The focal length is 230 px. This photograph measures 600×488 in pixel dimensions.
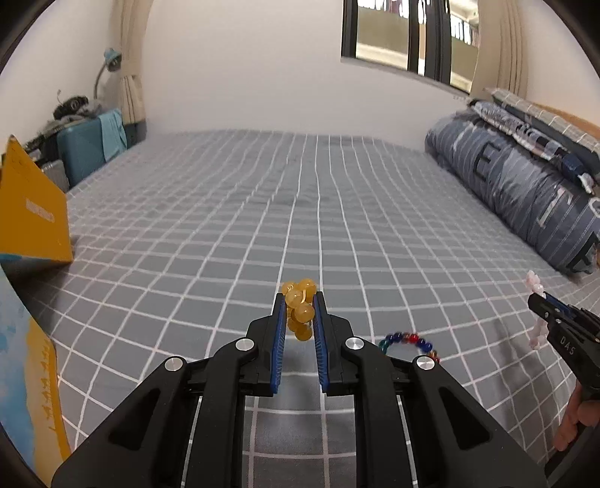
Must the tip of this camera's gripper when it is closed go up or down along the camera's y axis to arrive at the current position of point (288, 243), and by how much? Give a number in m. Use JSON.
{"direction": "up", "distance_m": 0.040}

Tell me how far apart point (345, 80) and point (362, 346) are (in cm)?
106.2

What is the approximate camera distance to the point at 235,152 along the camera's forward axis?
0.748 m

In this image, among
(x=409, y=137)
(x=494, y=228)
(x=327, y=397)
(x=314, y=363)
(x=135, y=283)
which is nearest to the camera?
(x=327, y=397)

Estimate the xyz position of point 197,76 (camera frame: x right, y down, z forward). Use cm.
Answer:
(-46.2, -78.2, 77.1)

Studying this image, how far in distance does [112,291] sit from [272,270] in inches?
8.26

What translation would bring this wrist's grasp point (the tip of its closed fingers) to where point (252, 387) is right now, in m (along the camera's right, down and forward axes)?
(-0.015, 0.012, -0.066)

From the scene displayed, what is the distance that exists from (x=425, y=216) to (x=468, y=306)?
0.302 meters

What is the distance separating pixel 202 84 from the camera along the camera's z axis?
2.611 feet

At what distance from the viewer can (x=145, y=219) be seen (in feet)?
1.231

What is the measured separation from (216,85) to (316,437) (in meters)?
1.163

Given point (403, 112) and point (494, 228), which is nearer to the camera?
point (494, 228)

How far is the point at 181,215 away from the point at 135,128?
3.059 ft

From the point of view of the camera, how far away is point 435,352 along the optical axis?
0.179m

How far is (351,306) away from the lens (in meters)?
0.239

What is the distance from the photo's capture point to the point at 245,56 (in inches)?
28.93

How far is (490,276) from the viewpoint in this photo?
0.294 metres

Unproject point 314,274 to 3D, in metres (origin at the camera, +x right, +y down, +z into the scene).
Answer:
(0.021, 0.034, 0.284)

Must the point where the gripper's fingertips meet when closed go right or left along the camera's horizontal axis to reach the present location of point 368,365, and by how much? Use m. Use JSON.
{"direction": "right", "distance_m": 0.024}

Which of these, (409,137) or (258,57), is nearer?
(258,57)

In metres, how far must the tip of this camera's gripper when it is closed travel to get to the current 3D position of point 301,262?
0.172

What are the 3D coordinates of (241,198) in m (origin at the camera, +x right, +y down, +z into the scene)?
(-0.120, -0.102, 0.475)

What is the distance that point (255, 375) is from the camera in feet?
0.222

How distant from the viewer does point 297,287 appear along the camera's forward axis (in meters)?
0.129

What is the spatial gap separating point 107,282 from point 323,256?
0.991ft

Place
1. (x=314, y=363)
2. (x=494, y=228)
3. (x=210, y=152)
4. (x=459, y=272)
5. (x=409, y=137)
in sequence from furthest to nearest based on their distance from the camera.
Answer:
(x=409, y=137)
(x=210, y=152)
(x=494, y=228)
(x=459, y=272)
(x=314, y=363)
